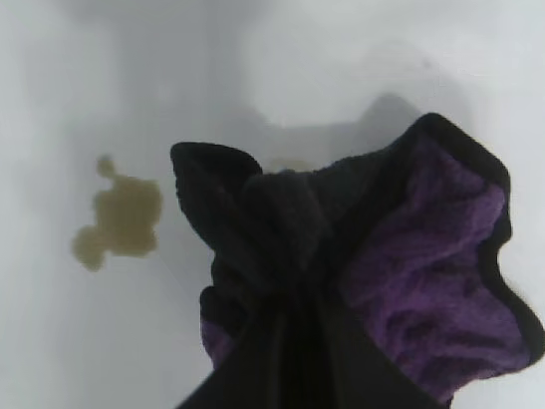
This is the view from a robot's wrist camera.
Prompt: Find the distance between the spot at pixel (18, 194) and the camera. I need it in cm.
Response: Approx. 24.3 cm

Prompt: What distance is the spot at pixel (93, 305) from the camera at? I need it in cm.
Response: Approx. 24.0 cm

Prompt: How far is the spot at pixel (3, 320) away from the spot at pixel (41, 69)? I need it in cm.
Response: Approx. 12.2 cm

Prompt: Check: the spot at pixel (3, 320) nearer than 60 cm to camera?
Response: Yes

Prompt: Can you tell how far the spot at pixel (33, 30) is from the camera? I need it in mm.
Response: Approx. 227 mm

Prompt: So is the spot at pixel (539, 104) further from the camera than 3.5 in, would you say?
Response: Yes

